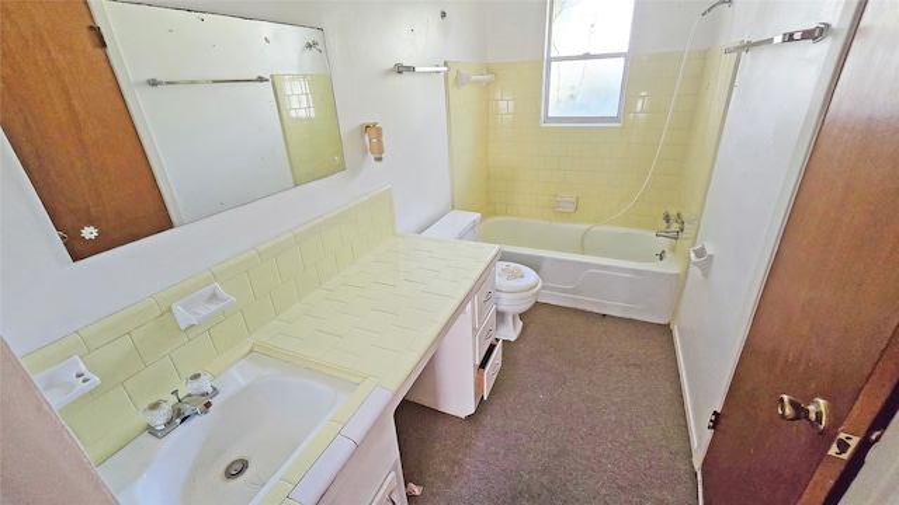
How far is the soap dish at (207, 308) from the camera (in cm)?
98.3
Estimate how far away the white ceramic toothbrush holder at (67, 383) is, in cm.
74.4
